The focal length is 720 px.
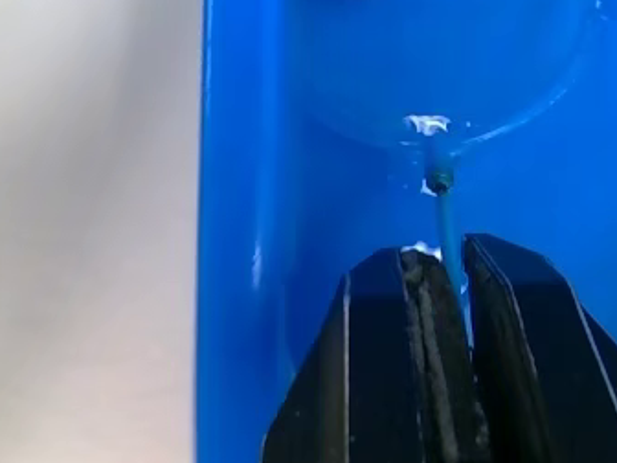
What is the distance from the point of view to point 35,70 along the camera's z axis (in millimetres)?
161

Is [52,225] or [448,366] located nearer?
[448,366]

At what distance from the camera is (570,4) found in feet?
0.512

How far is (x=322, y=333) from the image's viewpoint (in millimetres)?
70

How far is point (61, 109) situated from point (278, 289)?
0.238ft

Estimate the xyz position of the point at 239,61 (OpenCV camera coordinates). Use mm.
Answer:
(-12, -29, 124)

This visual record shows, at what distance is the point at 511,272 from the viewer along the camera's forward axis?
74 millimetres

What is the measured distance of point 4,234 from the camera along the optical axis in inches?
6.07

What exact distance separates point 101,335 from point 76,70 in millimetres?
58

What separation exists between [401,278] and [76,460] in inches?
4.00

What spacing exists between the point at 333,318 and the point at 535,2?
0.365 feet

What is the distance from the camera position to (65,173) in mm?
158

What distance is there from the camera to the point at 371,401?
0.061m

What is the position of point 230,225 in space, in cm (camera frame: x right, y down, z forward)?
(-1.2, -0.1, 11.8)

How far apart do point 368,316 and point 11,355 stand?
10.5cm

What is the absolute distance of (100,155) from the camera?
159 millimetres

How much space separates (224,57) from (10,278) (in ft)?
0.223

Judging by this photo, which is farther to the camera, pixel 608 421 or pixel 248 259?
pixel 248 259

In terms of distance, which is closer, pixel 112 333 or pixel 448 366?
pixel 448 366

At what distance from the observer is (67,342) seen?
15.4 centimetres

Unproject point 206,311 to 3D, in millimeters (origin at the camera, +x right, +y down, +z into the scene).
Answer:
(-16, 13, 116)
